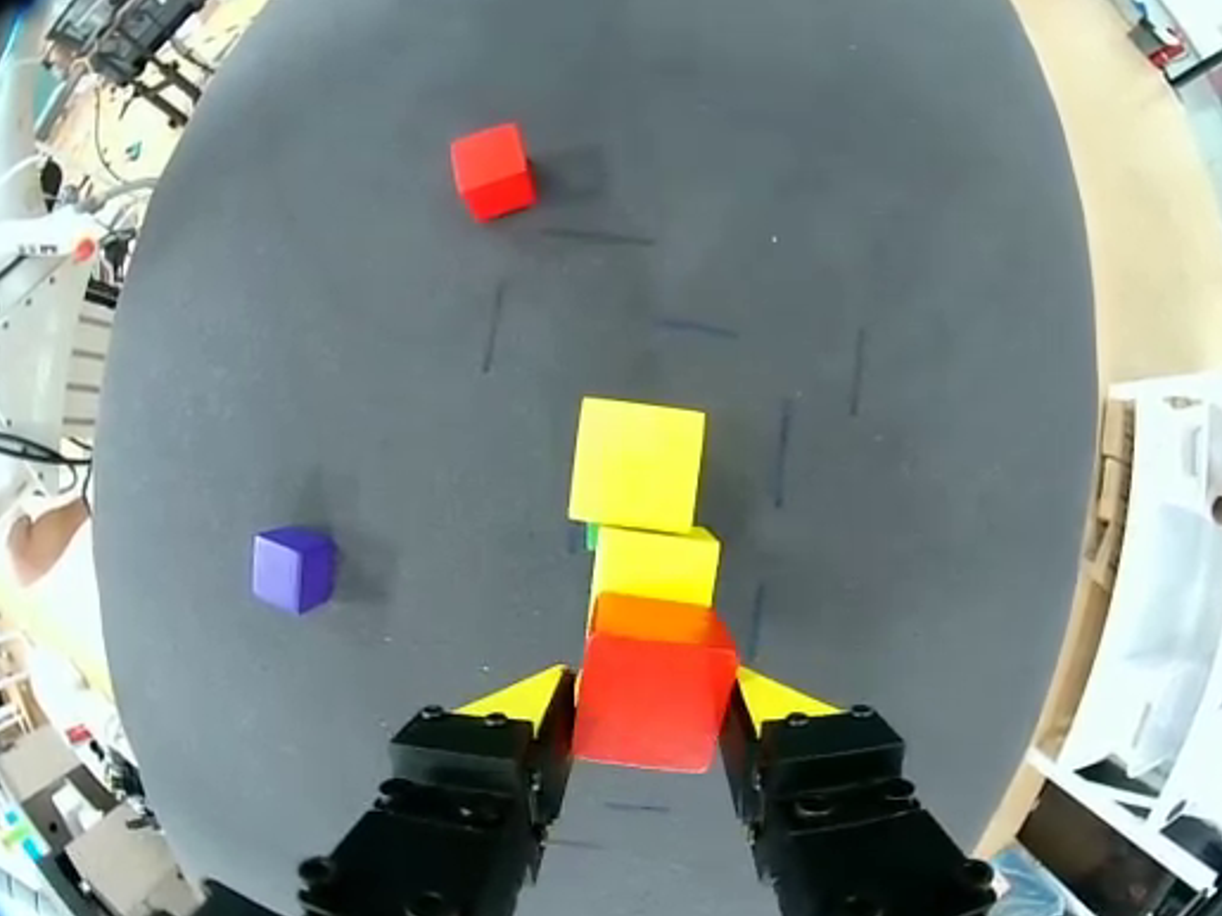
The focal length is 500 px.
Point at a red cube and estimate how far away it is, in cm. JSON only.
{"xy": [644, 677], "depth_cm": 8.8}
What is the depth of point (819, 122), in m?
0.20
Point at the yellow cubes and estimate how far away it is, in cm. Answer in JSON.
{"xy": [639, 463], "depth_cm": 11.9}
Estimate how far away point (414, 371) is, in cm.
19.8
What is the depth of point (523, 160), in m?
0.17
